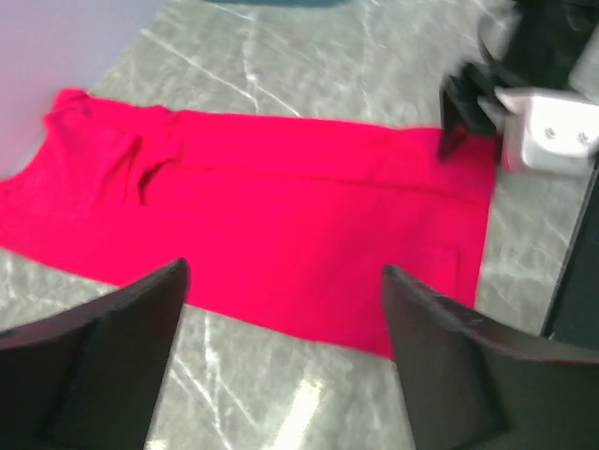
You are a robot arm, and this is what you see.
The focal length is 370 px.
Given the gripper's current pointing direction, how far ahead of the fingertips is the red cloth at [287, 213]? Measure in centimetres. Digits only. 19.5
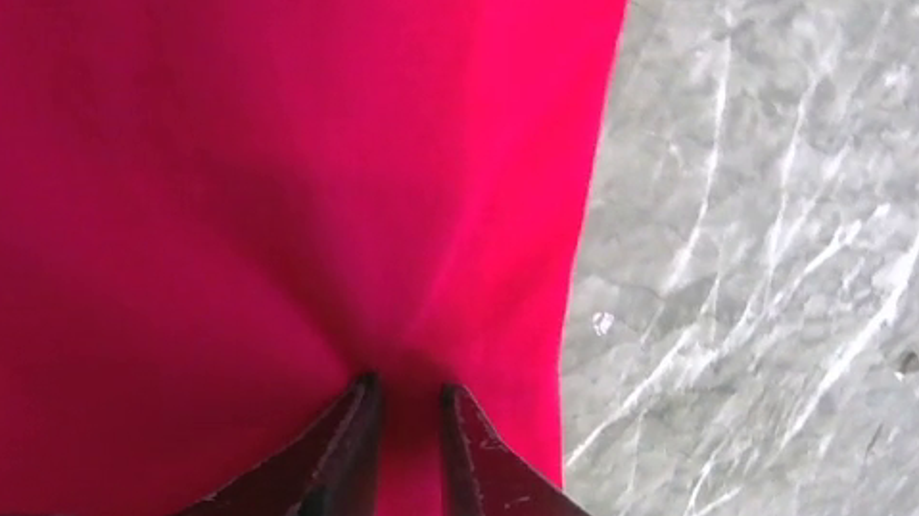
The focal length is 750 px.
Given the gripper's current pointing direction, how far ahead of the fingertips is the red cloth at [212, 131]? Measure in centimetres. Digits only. 1.2
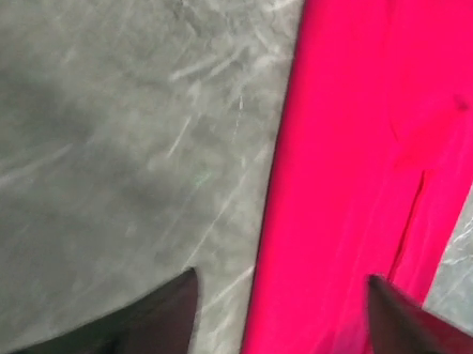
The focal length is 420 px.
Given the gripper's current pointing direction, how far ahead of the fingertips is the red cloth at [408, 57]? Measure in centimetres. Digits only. 16.8
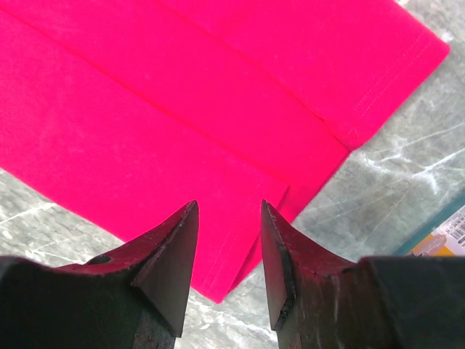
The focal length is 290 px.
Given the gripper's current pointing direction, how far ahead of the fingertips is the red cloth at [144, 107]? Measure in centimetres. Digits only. 9.2
